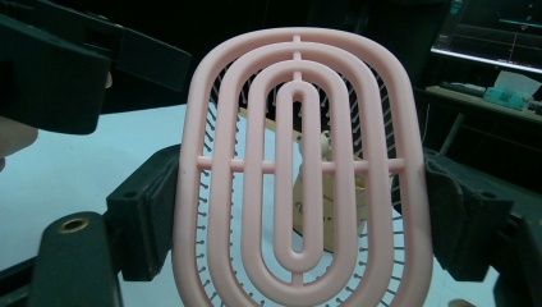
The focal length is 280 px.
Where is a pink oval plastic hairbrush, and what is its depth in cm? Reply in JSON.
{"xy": [362, 94], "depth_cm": 7.9}
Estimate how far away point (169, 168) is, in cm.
7.2
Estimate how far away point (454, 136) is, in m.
1.41
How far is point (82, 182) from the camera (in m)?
0.29
